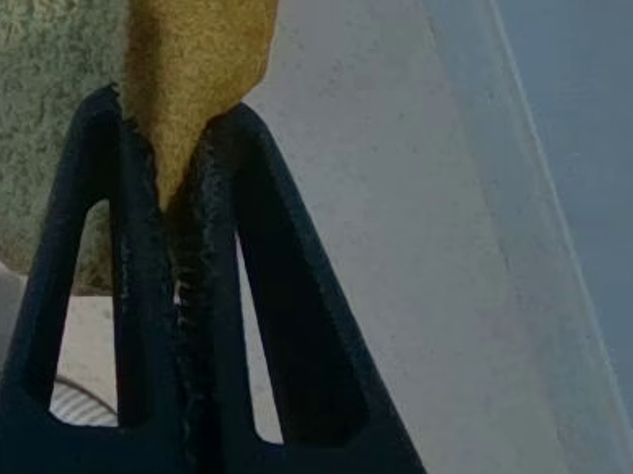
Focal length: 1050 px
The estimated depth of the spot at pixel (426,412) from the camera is 71.8 cm.
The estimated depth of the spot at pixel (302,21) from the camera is 68.8 cm.
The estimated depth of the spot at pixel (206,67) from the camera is 12.1 cm.
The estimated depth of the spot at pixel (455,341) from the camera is 74.5 cm.
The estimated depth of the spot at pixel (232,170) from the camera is 11.9 cm.
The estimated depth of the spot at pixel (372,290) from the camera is 70.0 cm.
